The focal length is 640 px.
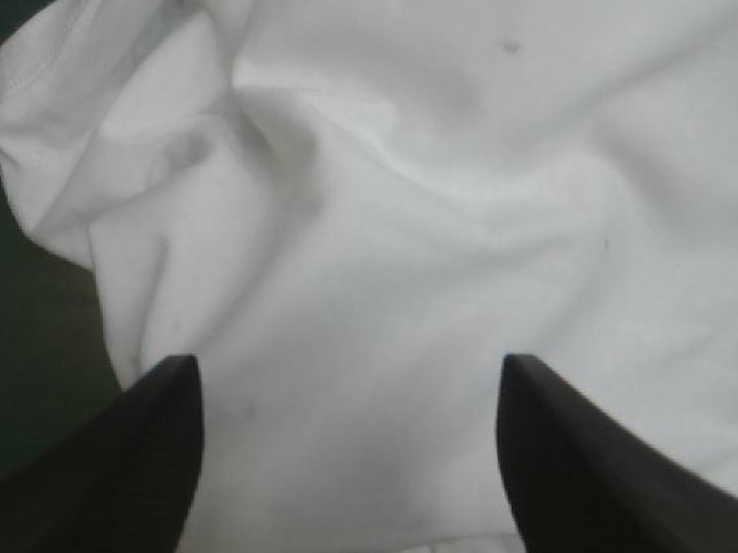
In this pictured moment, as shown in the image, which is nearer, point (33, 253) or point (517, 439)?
point (517, 439)

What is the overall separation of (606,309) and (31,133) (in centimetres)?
19.9

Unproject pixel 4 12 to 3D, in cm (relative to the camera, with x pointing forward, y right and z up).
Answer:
(21.6, -12.7, 9.2)

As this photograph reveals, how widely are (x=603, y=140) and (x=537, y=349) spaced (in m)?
0.070

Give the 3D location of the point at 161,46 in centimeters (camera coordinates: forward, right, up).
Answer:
(21.0, -7.0, 7.8)

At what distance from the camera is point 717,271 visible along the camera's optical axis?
0.224m

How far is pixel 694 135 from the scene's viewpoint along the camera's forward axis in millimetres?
204

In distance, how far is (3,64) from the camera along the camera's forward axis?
21.2 centimetres

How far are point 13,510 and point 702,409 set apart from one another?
22.6 centimetres

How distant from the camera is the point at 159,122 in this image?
0.210m

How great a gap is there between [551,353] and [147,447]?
5.48 inches

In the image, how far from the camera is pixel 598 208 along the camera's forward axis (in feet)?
0.668

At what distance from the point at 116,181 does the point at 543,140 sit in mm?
139

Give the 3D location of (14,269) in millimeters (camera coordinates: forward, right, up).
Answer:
(231, -128, 3)

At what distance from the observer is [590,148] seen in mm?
205

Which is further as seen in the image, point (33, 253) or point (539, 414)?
point (33, 253)

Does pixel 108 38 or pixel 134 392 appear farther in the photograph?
pixel 108 38

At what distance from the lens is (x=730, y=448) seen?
0.237 metres

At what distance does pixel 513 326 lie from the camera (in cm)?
19.5

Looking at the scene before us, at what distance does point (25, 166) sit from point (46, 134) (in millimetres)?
13

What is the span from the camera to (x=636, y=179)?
0.215 metres
